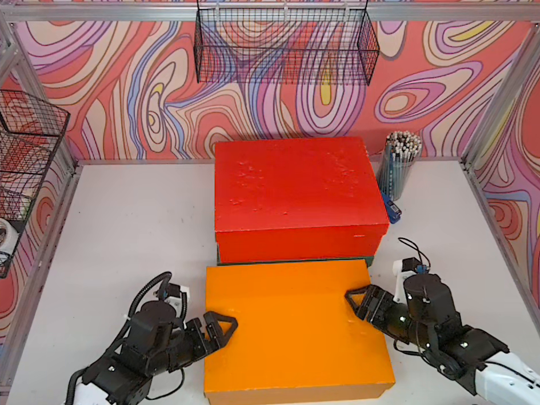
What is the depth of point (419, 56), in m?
1.028
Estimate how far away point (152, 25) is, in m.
0.957
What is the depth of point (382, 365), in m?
0.751
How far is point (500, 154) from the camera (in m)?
1.132
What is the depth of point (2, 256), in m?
0.657
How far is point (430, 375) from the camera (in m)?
0.847
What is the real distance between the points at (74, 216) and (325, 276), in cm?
68.3
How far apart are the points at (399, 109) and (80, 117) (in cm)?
86.7
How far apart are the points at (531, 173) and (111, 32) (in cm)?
104.2
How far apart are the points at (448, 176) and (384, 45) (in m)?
0.457
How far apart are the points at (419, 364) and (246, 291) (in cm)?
38.8
